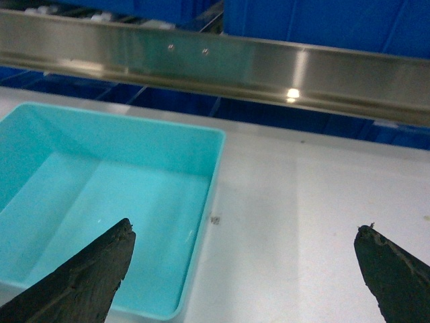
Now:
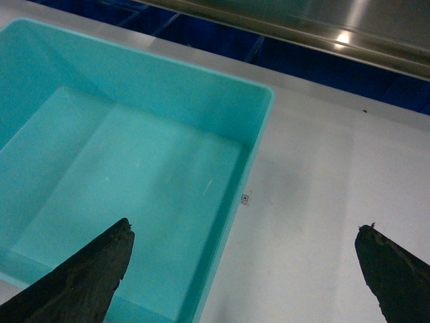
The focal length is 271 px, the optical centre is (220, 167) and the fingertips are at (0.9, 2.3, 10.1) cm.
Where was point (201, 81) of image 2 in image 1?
[169, 132]
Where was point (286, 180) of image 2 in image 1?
[248, 201]
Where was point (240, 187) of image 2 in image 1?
[205, 208]
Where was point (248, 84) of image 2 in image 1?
[205, 130]
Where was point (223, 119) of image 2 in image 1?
[190, 160]
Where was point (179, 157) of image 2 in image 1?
[159, 194]
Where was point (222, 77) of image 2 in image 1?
[186, 127]
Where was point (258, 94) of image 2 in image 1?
[213, 137]
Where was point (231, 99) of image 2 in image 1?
[194, 144]
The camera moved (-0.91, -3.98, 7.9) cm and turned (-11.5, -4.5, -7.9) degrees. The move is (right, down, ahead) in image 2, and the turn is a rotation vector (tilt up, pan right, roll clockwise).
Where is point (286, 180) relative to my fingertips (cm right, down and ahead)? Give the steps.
Match in image 1: (248, 201)
Lens distortion: small
Without the rotation = (248, 201) rotated by (11.5, 4.5, 7.9) degrees = (268, 152)
Shift in y = 152 - 180 = -28 px
Pixels from centre = 152 - 167 = -15 px
Depth = (focal length * move down - pixels from centre * move ahead) / shift = (271 * (-3.98) - (-15) * 7.9) / (-28) = (-1078.58 - (-118.5)) / (-28) = -960.08 / (-28) = 34.3 cm
Right of the camera = (x - centre x) * depth / focal length = (286 - 220) * 34.3 / 271 = 8.4 cm
Down from the camera = (y - centre y) * depth / focal length = (180 - 167) * 34.3 / 271 = 1.6 cm
Offset = (right, down, depth) - fingertips = (8.4, 1.6, 34.3) - (0.9, 2.3, 10.1) = (7.5, -0.7, 24.2) cm
If I closed now, would that point be between the fingertips? no
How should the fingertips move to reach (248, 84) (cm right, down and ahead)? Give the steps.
Match in image 1: (205, 130)
Lens distortion: small
Without the rotation = (205, 130) rotated by (11.5, 4.5, 7.9) degrees = (235, 72)
Shift in x = 235 - 248 = -13 px
Pixels from centre = 235 - 220 = 15 px
Depth = (focal length * move right - pixels from centre * move ahead) / shift = (271 * (-0.91) - 15 * 7.9) / (-13) = (-246.61 - 118.5) / (-13) = -365.11 / (-13) = 28.1 cm
Right of the camera = (x - centre x) * depth / focal length = (248 - 220) * 28.1 / 271 = 2.9 cm
Down from the camera = (y - centre y) * depth / focal length = (84 - 167) * 28.1 / 271 = -8.6 cm
Offset = (right, down, depth) - fingertips = (2.9, -8.6, 28.1) - (0.9, 2.3, 10.1) = (2.0, -10.9, 18.0) cm
If I closed now, would that point be between the fingertips? no
